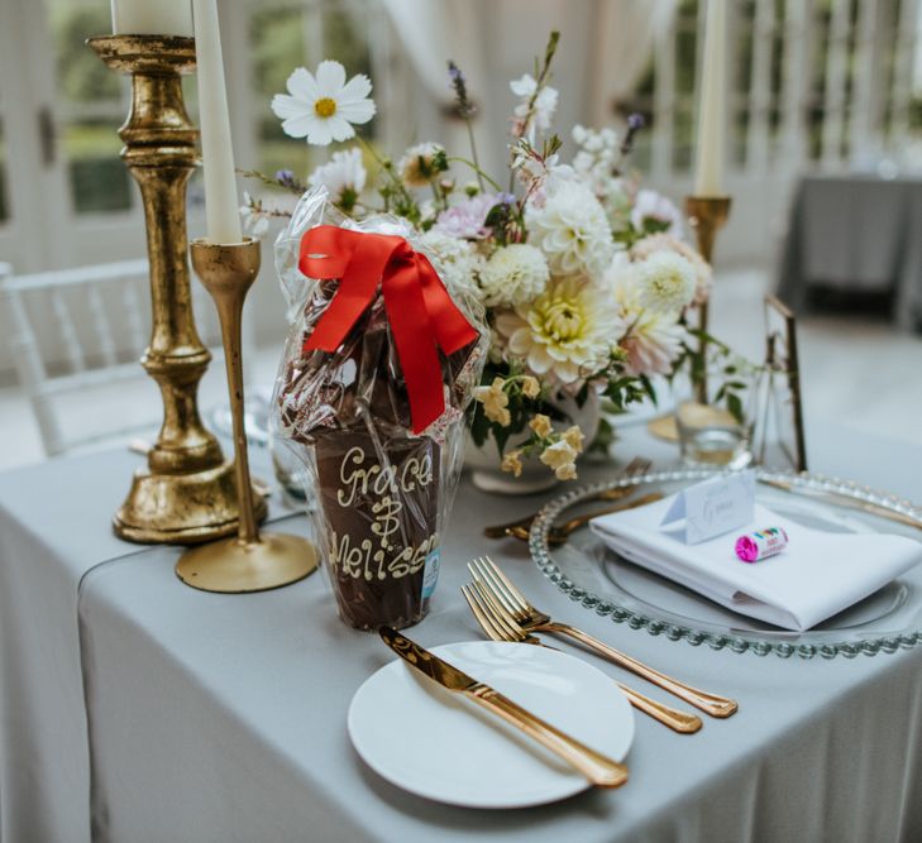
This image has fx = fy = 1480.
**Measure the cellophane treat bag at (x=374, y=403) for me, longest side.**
Best guess, 0.278 metres.

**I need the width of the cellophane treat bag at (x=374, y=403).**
0.126 metres wide.

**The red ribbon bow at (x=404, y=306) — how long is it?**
It comes to about 0.135 metres.

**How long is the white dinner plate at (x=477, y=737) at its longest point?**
Around 0.156 metres, longest side.

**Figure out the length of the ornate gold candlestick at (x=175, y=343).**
0.376 metres.

